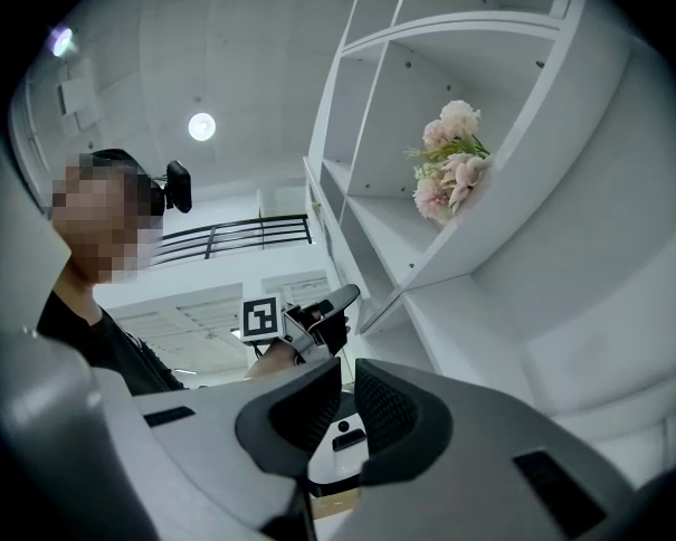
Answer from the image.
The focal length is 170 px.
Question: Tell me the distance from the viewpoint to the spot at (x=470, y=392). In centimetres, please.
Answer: 4.9 cm

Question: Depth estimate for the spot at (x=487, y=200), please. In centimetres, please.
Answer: 14.0 cm

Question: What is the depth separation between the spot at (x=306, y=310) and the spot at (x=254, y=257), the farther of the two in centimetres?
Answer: 187.0 cm

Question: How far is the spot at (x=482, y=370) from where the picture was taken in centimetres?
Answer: 22.0 cm

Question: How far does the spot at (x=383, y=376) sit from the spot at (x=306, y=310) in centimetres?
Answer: 18.9 cm

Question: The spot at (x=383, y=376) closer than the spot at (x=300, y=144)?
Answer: Yes

